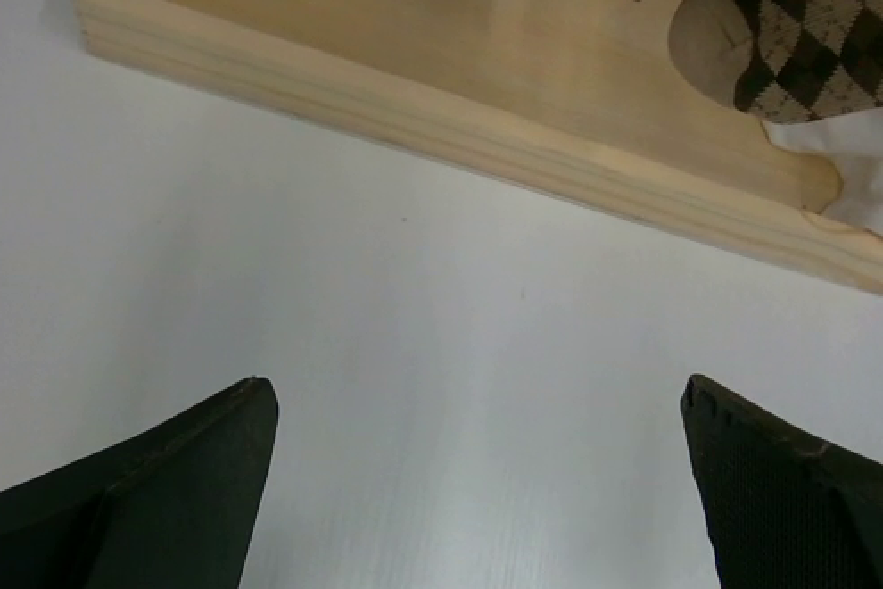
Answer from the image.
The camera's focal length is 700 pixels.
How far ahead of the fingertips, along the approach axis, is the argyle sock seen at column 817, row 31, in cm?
Approx. 19.5 centimeters.
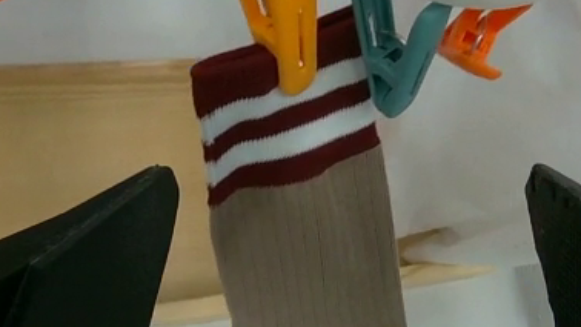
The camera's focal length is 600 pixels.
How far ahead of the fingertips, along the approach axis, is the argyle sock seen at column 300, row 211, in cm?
Approx. 2.6 centimeters.
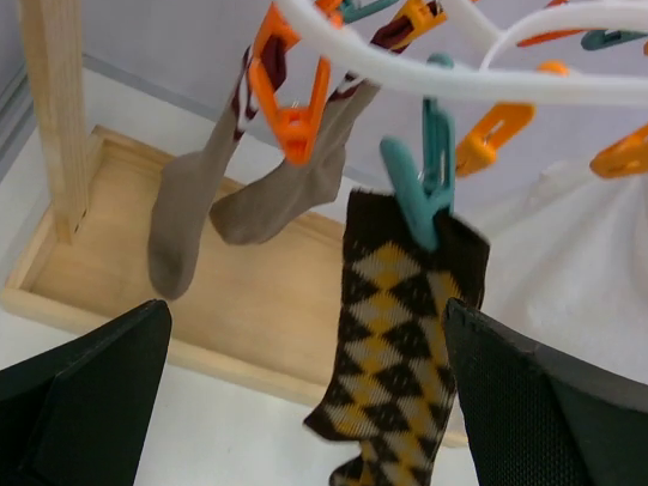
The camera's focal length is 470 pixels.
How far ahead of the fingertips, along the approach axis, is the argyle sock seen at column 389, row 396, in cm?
Approx. 2.9 centimeters.
